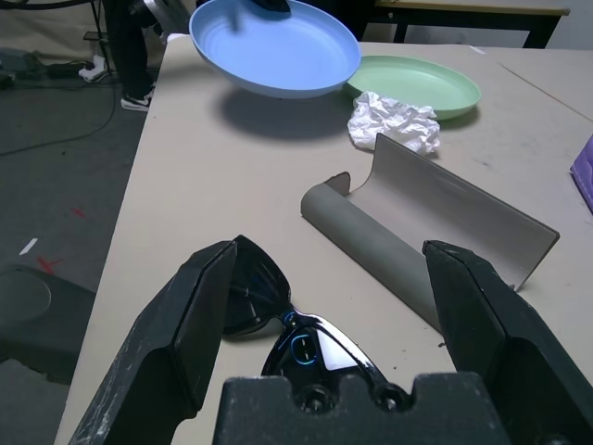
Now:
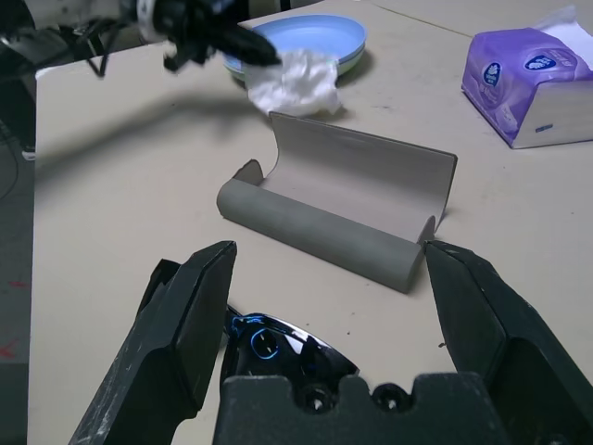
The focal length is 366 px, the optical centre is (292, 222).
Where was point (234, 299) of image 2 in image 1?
[296, 298]
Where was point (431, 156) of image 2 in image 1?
[530, 225]
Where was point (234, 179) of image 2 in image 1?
[325, 184]
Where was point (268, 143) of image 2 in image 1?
[363, 162]
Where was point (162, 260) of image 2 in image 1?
[240, 236]
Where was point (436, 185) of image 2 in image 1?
[524, 256]
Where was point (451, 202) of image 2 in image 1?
[535, 278]
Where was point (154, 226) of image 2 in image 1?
[236, 202]
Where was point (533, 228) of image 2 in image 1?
out of view
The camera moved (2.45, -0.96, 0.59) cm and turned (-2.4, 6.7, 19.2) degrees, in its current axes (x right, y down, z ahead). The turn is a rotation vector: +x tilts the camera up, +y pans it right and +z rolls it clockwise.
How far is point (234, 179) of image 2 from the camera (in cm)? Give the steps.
Same point in image 1: (325, 184)
Lens distortion: small
With the camera's turn undone = (325, 184) rotated by (2.4, -6.7, -19.2) degrees = (266, 167)
Disparity in x = 266 - 234 = 32 px
Pixels from centre = 266 - 292 = -26 px
Depth = (focal length · move right - pixels from centre · move ahead) / disparity = (366 · 2.45 - (-26) · 0.59) / 32 = (896.7 - (-15.34)) / 32 = 912.04 / 32 = 28.5 cm
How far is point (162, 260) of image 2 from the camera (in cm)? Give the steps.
Same point in image 1: (240, 236)
Lens distortion: small
With the camera's turn undone = (240, 236) rotated by (2.4, -6.7, -19.2) degrees = (201, 245)
Disparity in x = 201 - 162 = 39 px
Pixels from centre = 201 - 292 = -91 px
Depth = (focal length · move right - pixels from centre · move ahead) / disparity = (366 · 2.45 - (-91) · 0.59) / 39 = (896.7 - (-53.69)) / 39 = 950.39 / 39 = 24.4 cm
